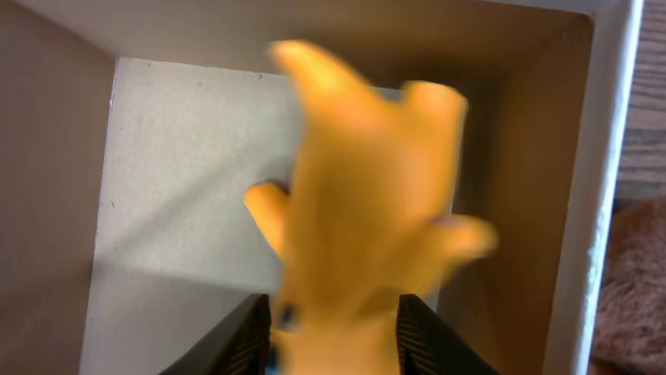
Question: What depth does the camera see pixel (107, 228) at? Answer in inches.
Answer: 7.3

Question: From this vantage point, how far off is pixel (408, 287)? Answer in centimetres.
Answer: 10.7

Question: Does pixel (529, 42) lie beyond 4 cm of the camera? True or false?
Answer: True

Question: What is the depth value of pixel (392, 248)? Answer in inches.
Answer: 4.3

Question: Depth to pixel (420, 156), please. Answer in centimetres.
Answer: 10.9

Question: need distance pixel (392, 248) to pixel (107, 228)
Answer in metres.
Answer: 0.158

